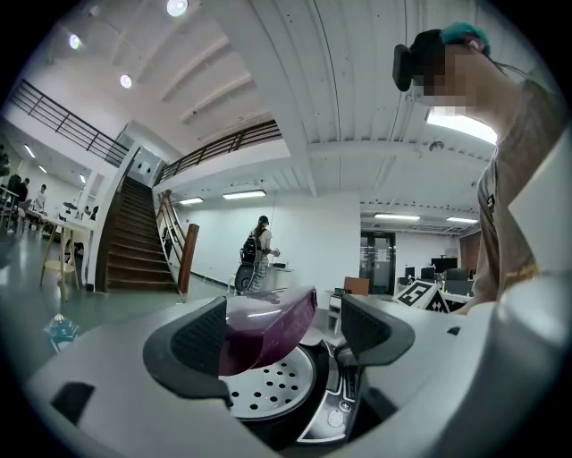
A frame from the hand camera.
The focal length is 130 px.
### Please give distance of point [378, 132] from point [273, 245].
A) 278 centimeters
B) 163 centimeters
A) 278 centimeters

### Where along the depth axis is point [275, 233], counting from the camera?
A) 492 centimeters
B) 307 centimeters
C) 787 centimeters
B) 307 centimeters

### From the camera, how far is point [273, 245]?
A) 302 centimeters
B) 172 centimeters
A) 302 centimeters

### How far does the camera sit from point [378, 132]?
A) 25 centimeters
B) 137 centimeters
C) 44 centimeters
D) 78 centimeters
B) 137 centimeters

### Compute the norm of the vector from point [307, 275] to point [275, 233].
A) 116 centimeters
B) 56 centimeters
A) 116 centimeters

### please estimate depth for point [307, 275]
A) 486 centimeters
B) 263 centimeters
B) 263 centimeters

